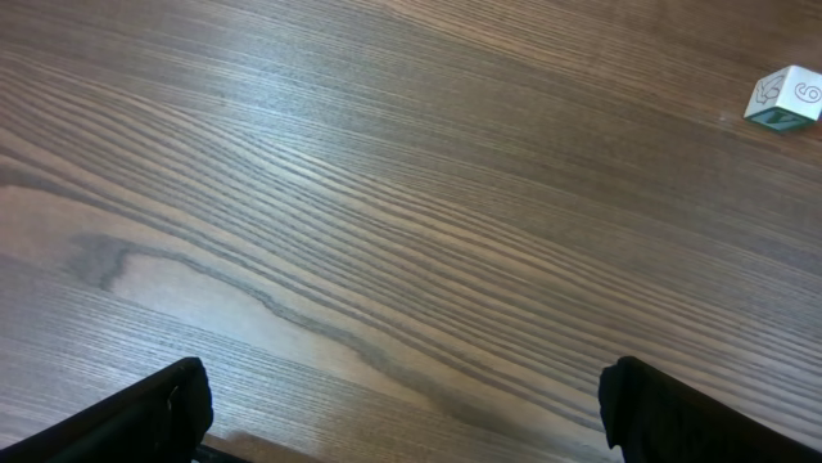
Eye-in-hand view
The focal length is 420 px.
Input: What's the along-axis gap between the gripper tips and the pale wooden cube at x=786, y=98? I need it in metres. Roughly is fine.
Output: ~0.22 m
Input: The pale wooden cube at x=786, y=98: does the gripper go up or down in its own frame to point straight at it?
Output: up
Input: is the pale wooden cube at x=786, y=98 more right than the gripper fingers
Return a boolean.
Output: true
